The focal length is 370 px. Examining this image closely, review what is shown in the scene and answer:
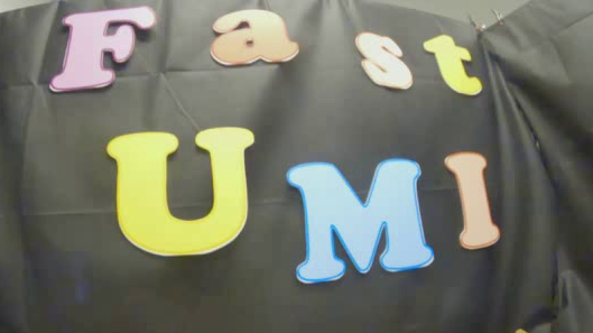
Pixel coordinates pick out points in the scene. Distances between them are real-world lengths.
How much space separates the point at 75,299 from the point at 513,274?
132.1 centimetres

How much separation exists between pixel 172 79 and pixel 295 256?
0.647 metres

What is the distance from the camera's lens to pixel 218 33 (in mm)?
1043

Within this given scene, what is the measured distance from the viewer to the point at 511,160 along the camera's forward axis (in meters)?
1.113

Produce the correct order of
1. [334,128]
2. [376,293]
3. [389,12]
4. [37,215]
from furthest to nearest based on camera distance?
[389,12]
[334,128]
[376,293]
[37,215]

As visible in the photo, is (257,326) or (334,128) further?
(334,128)

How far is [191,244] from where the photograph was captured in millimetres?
794

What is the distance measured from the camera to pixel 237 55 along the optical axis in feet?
3.349

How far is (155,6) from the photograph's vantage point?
1.045 meters

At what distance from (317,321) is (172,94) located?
784mm

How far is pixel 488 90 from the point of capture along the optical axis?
121.9 centimetres

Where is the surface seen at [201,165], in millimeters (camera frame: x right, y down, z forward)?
(-240, -6, 885)

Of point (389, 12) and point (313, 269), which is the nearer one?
point (313, 269)

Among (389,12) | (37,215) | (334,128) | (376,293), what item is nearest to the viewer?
(37,215)

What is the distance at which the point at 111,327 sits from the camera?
0.665 meters

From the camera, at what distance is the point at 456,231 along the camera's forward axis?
0.992m

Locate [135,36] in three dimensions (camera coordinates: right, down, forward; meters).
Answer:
(-0.478, -0.487, 0.983)

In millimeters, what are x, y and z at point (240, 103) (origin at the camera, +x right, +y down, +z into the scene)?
(-148, -199, 968)

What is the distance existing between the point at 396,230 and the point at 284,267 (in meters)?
0.326

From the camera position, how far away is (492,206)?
1.058m

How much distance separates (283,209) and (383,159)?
1.099ft

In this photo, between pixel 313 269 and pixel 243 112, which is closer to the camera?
pixel 313 269

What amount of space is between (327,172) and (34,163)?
30.63 inches
